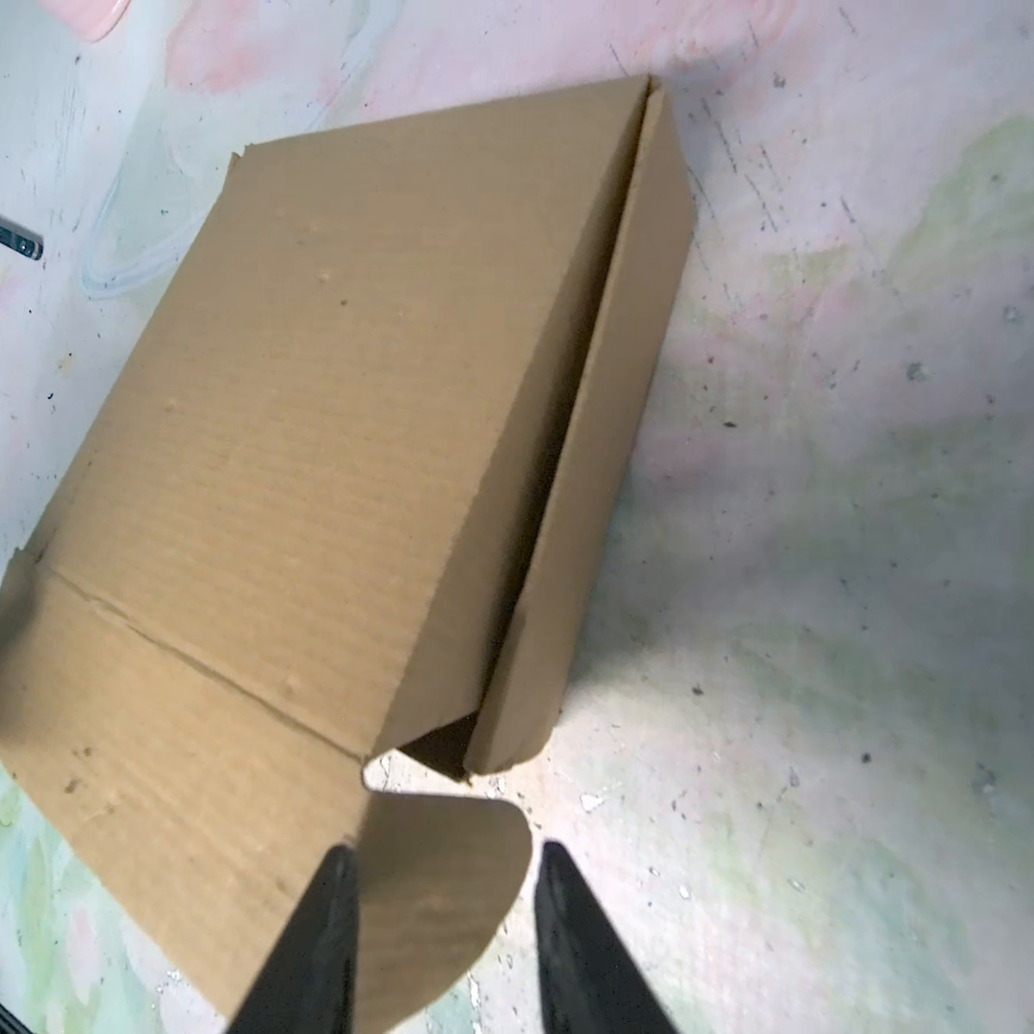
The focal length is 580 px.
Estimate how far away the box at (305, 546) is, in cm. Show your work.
Actual size ≈ 20.3 cm
Edge pixels: (192, 981), (418, 115)
Size in the image = √((418 - 192)² + (981 - 115)²) = 895 px
Distance from the camera = focal length × actual size / size in the image = 580 × 20.3 / 895 = 13.2 cm
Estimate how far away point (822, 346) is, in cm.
15.5
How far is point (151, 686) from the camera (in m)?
0.136
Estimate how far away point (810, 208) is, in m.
0.159
